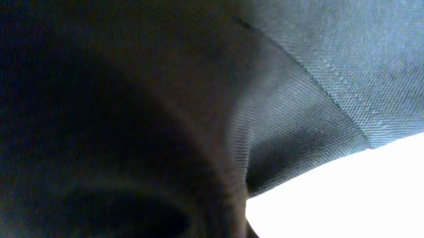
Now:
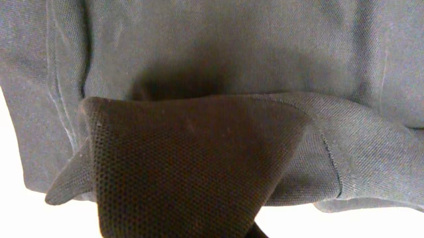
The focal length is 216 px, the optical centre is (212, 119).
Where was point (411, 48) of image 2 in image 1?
out of view
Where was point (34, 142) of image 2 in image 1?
out of view
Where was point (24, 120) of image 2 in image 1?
out of view
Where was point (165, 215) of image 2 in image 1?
on the gripper
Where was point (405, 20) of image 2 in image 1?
out of view
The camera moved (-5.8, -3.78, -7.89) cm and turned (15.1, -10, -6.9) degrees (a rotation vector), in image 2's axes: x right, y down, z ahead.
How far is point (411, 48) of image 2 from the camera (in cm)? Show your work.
Match in image 1: out of view, so can't triangulate
Depth by eye ≈ 12.7 cm
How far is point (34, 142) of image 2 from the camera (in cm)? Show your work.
Match in image 1: out of view, so can't triangulate
Depth by eye ≈ 16.3 cm
